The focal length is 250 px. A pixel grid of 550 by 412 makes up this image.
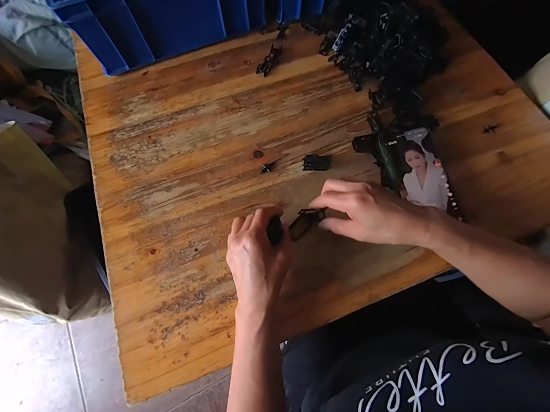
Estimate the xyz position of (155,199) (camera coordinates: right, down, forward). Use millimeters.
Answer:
(-184, -11, 379)

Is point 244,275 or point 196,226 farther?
point 196,226

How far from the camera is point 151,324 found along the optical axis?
12.59 inches

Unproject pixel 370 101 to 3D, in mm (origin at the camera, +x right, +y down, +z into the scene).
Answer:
(167, -184, 432)

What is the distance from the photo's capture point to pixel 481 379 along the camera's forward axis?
0.570ft

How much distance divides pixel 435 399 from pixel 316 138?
1.145 feet

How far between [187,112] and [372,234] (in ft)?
1.199

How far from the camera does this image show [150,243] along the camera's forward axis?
0.356 m

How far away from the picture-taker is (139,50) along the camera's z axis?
435mm

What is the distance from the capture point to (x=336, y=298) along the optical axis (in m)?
0.326

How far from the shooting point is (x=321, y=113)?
433 millimetres

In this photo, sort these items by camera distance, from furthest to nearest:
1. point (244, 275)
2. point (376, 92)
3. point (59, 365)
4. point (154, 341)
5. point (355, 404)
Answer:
point (59, 365)
point (376, 92)
point (154, 341)
point (244, 275)
point (355, 404)

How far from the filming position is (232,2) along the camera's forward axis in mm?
432

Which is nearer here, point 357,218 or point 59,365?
point 357,218

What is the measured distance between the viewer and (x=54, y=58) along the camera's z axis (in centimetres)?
104.2

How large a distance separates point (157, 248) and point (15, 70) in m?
1.199

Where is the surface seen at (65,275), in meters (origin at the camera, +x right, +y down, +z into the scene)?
(-0.692, 0.230, 0.809)

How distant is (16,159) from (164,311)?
74.0 centimetres

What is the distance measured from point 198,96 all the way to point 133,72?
0.460 feet

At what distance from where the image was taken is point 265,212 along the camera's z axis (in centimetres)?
29.3

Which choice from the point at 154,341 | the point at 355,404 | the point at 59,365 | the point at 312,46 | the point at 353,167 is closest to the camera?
the point at 355,404

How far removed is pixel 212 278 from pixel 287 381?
232 mm
